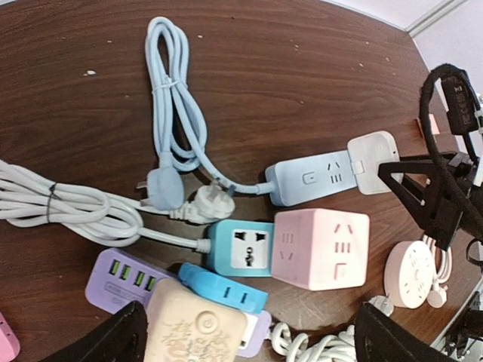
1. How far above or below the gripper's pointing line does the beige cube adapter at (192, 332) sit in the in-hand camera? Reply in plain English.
In the end effector frame, the vertical misalignment between the approach axis and the beige cube adapter at (192, 332) is 43 mm down.
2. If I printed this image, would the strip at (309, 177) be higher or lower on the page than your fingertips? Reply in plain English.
The strip at (309, 177) is higher in the image.
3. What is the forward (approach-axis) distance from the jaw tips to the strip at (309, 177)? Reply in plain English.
The along-axis distance from the fingertips to the strip at (309, 177) works out to 176 mm.
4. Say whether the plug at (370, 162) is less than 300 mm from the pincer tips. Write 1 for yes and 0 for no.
1
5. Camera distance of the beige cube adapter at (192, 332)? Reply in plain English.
The estimated depth of the beige cube adapter at (192, 332) from the camera is 129 mm.
